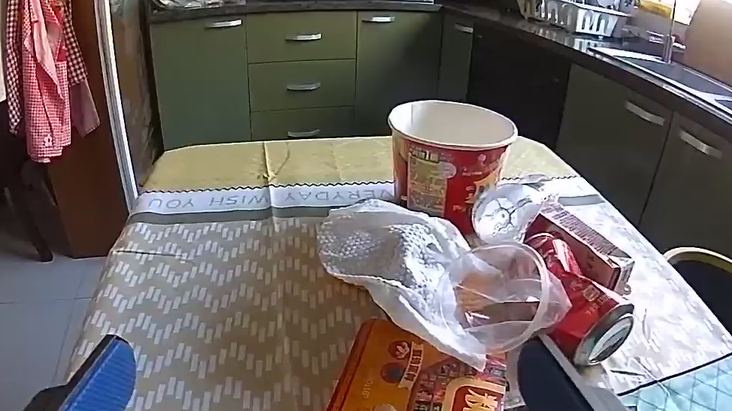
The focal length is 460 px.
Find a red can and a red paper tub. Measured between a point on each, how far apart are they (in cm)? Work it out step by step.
Red can: at (583, 322), depth ≈ 28.6 cm
Red paper tub: at (449, 160), depth ≈ 41.1 cm
Offset in the image plane ≈ 14.4 cm
Depth offset = 41.1 - 28.6 = 12.5 cm
Distance = √(offset in the image plane² + depth offset²) = √(14.4² + 12.5²) = 19.1 cm
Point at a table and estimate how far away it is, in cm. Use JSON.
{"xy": [208, 292], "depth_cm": 39.2}
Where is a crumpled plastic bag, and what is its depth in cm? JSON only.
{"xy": [406, 267], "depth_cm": 30.5}
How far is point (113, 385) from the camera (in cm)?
9.5
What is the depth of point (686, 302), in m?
0.359
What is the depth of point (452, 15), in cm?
179.9
